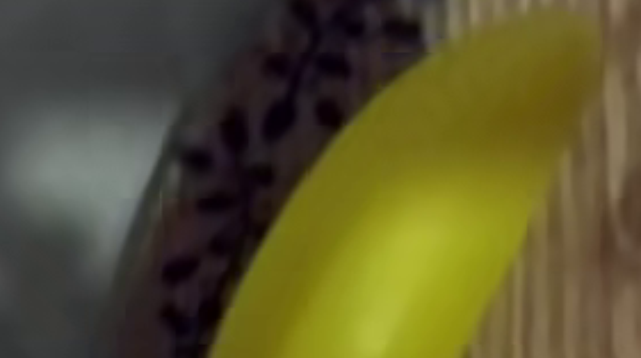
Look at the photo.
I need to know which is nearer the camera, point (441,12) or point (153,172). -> Point (441,12)
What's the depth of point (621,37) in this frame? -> 198 mm
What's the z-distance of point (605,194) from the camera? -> 200 mm
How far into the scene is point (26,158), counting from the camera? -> 196 mm
